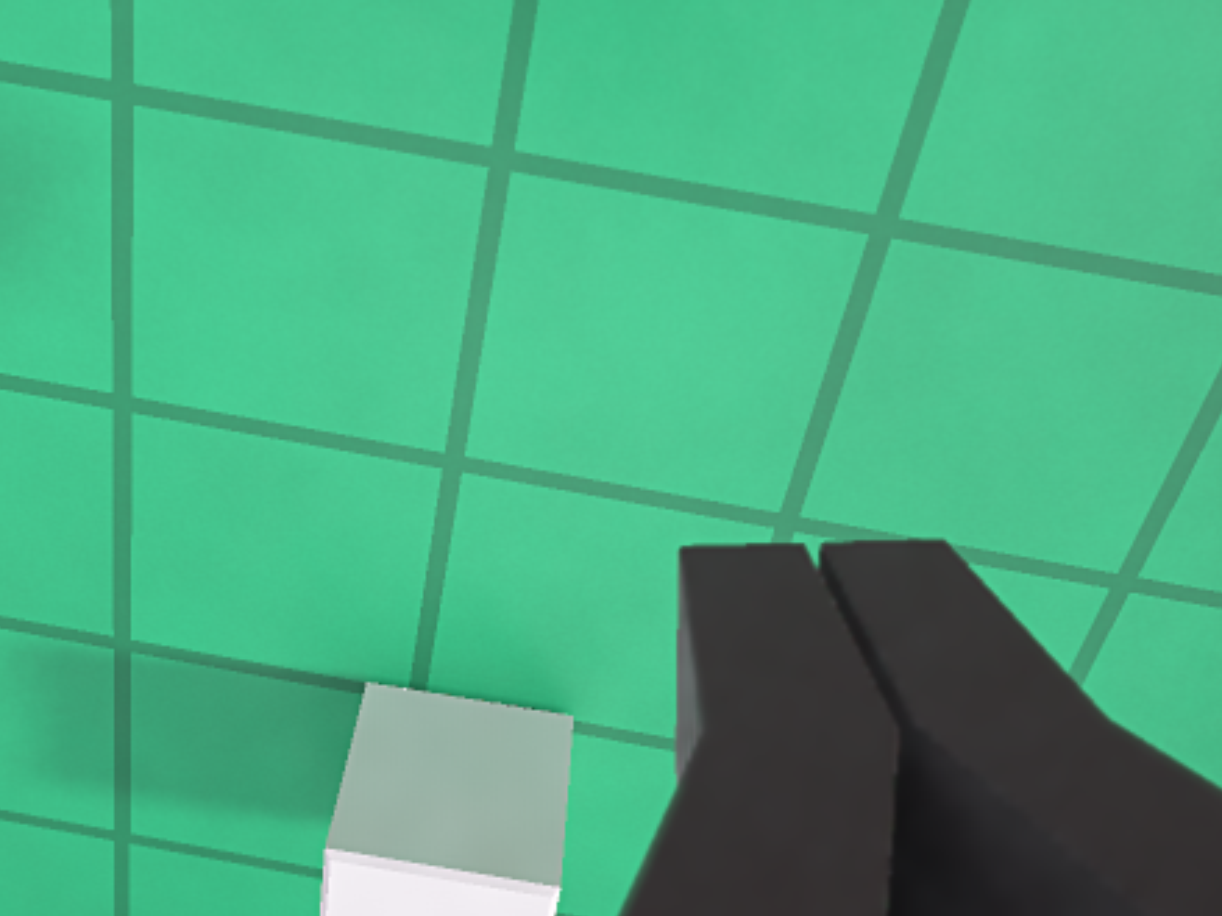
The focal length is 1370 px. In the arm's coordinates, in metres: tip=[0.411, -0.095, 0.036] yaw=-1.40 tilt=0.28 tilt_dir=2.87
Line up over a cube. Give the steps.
Cube: pixel (446, 833)
Going straight down, the gripper lands at: (764, 295)
Error right in the picture ≈ -0.036 m
Error up in the picture ≈ -0.067 m
Picture right, in the arm's axes = (cos(yaw), sin(yaw)) = (cos(-1.40), sin(-1.40)) = (0.170, -0.985)
Picture up, in the arm's axes = (-sin(yaw), cos(yaw)) = (0.985, 0.170)
Move = error right * picture right + error up * picture up = -0.036 * (0.170, -0.985) + (-0.067) * (0.985, 0.170) = (-0.072, 0.024) m
New position = tip + move = (0.411, -0.095) + (-0.072, 0.024) = (0.339, -0.071) m
Distance to move = sqrt((-0.072)^2 + 0.024^2) = 0.076 m
Lined up to begin with (within 0.02 m)? 0.076 >= 0.02, so no
